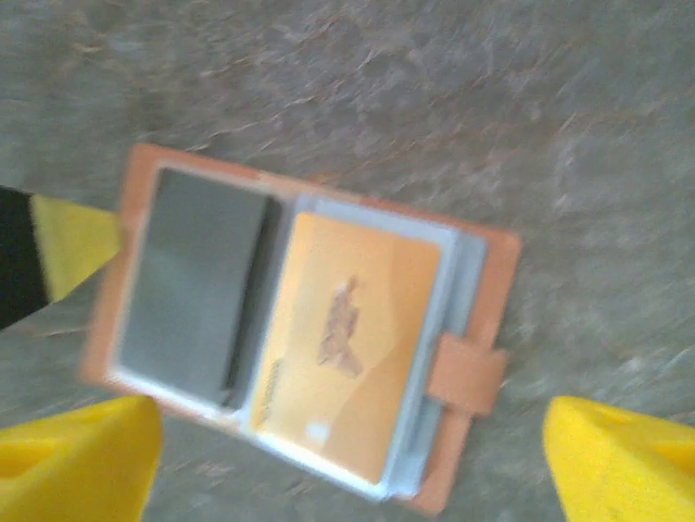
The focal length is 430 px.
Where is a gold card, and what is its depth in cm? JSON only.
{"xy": [355, 282], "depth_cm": 14.6}
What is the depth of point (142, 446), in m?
0.086
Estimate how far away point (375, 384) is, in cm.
14.3
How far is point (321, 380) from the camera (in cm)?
14.9
